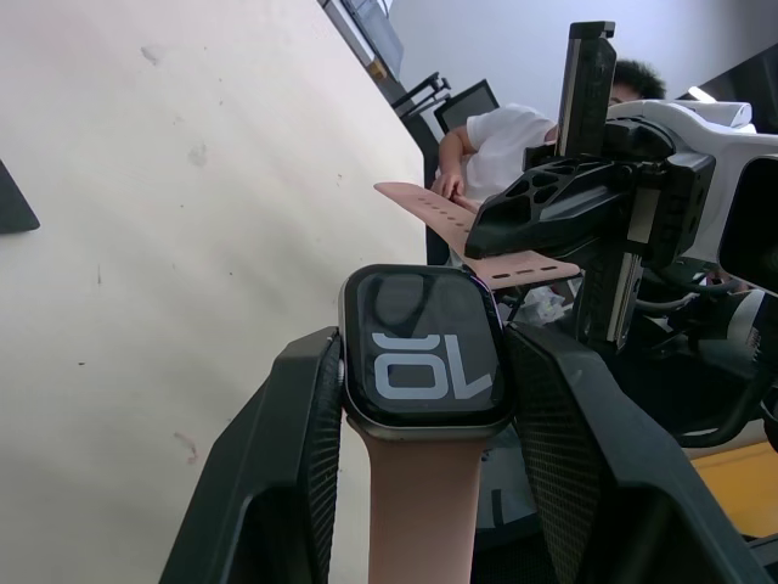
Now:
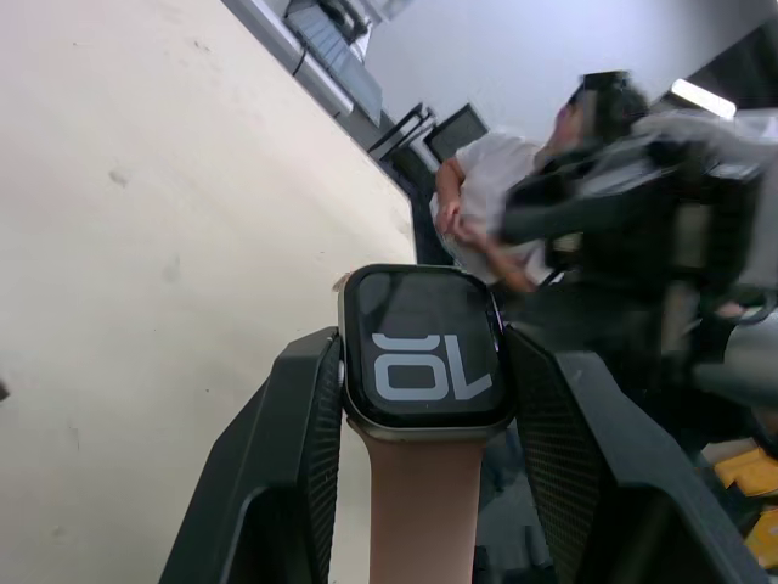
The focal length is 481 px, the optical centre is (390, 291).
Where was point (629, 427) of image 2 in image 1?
on the gripper
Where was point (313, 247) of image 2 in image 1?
[333, 172]
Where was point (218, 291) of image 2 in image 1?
[241, 189]
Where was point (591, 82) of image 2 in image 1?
moved
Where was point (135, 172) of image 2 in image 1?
[168, 54]
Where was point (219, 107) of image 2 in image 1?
[252, 15]
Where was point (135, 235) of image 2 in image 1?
[164, 115]
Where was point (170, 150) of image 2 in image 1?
[203, 42]
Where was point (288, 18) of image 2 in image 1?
out of view
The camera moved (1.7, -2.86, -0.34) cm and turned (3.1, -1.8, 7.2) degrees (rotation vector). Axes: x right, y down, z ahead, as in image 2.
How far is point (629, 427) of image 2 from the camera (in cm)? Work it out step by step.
Same point in image 1: it moves with the camera, so can't triangulate
Estimated depth ≈ 6.3 cm
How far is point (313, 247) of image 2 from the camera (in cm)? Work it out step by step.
Same point in image 1: (333, 172)
Lens distortion: small
With the camera's turn undone = (333, 172) rotated by (-3.1, 1.8, -7.2) degrees = (336, 207)
Shift in y = 207 - 247 = -40 px
Pixels from centre = 207 - 291 = -84 px
Depth = (focal length · move down - pixels from centre · move ahead) / shift = (481 · (-2.86) - (-84) · (-0.34)) / (-40) = (-1375.66 - 28.56) / (-40) = -1404.22 / (-40) = 35.1 cm
